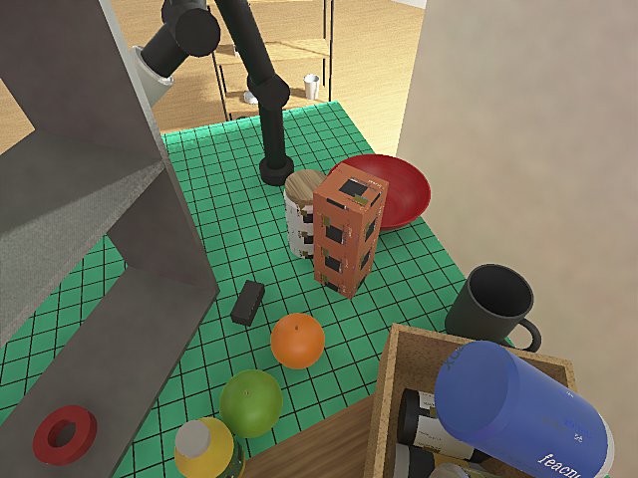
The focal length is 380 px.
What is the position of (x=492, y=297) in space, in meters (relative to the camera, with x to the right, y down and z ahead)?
(0.258, 0.087, 0.558)

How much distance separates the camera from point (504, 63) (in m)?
0.71

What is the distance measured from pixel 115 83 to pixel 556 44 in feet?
2.13

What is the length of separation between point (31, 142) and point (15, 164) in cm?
3.7

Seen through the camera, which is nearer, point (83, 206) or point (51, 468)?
point (83, 206)

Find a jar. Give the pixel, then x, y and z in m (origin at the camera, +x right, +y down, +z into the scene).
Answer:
(520,414), at (0.157, 0.137, 0.293)

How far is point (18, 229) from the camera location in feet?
1.09

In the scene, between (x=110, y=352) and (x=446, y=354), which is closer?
(x=446, y=354)

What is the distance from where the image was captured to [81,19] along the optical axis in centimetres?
29.5

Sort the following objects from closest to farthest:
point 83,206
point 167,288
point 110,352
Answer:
point 83,206 → point 110,352 → point 167,288

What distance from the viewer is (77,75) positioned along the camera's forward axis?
1.119 ft

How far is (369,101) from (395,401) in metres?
2.09

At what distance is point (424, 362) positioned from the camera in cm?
49.4

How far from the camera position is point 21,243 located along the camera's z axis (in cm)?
32.1

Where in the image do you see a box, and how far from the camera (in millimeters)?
[346,227], 482 millimeters

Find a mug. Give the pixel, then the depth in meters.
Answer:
(497, 299), 0.553 meters

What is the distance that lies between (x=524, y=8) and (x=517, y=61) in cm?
8.2

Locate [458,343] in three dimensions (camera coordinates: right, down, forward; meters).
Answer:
(0.160, 0.120, 0.433)

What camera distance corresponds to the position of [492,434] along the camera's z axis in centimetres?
29.4

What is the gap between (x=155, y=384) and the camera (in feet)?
1.67
